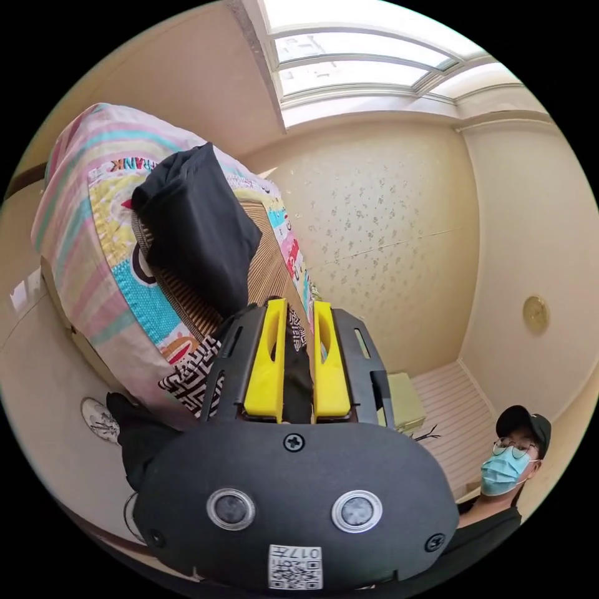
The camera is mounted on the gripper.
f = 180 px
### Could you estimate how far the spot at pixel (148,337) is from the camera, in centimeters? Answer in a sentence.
From the lens, the spot at pixel (148,337) is about 17.9 cm away.

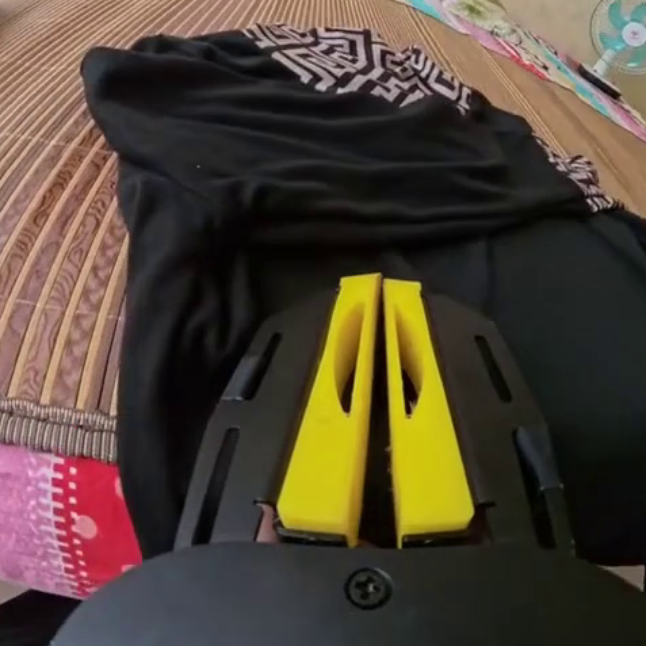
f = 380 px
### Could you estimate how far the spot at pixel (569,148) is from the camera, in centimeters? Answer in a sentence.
From the lens, the spot at pixel (569,148) is about 44.7 cm away.

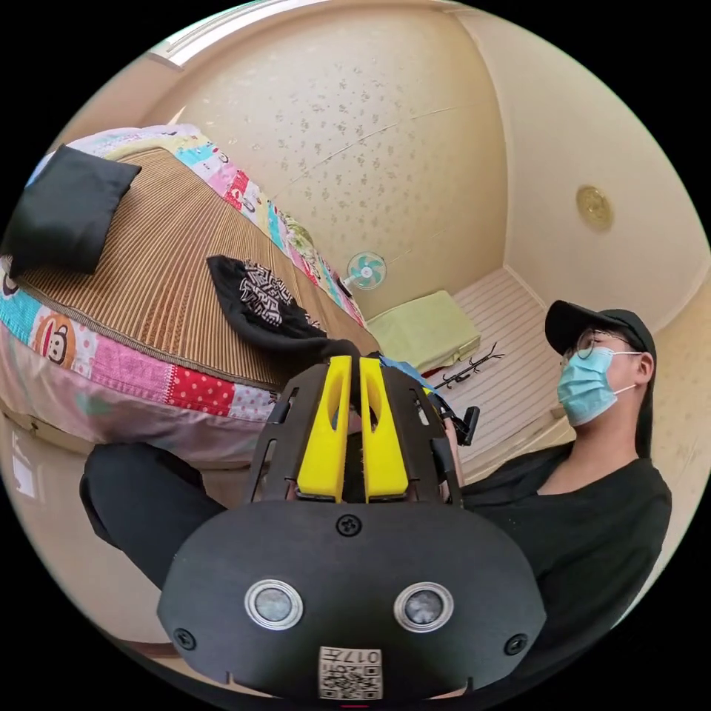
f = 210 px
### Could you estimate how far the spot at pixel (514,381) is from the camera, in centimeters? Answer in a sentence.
From the lens, the spot at pixel (514,381) is about 237.8 cm away.

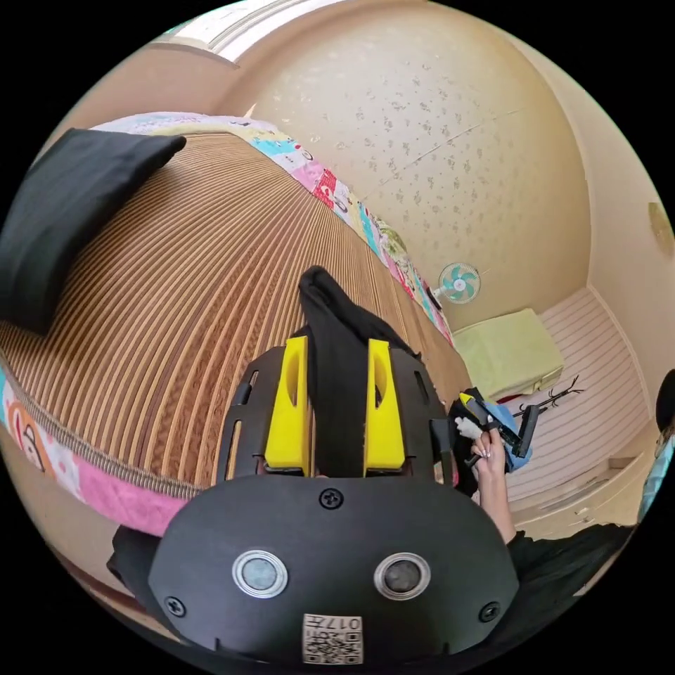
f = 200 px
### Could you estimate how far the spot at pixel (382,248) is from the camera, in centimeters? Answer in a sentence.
From the lens, the spot at pixel (382,248) is about 110.1 cm away.

